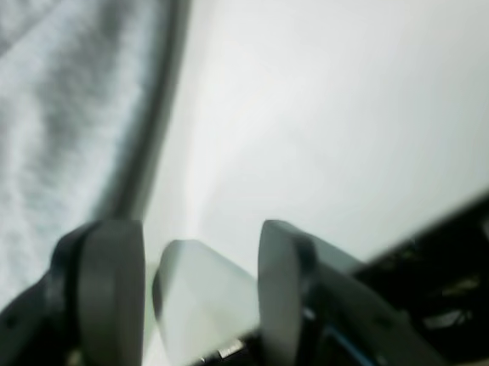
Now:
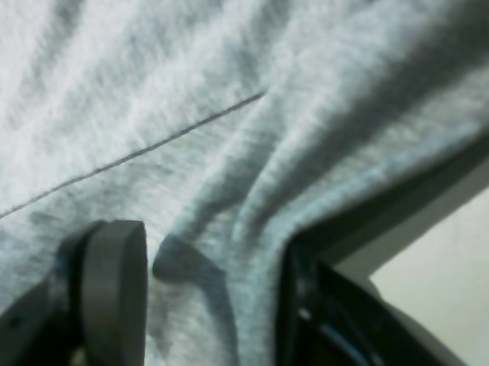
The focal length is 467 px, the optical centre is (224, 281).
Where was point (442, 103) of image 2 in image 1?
[115, 132]
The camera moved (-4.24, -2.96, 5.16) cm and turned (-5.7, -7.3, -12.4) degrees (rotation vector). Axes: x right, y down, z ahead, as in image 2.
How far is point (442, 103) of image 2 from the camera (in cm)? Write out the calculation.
Same point in image 1: (115, 132)
Lens distortion: small
Without the rotation = (115, 132) rotated by (5.7, 7.3, 12.4) degrees = (213, 68)
Parallax in x = 213 − 442 = -229 px
Pixels from centre = 213 − 224 = -11 px
Depth = (focal length × move right − pixels from centre × move ahead) / parallax = (467 × (-4.24) − (-11) × 5.16) / (-229) = (-1980.08 − (-56.76)) / (-229) = -1923.32 / (-229) = 8.4 cm
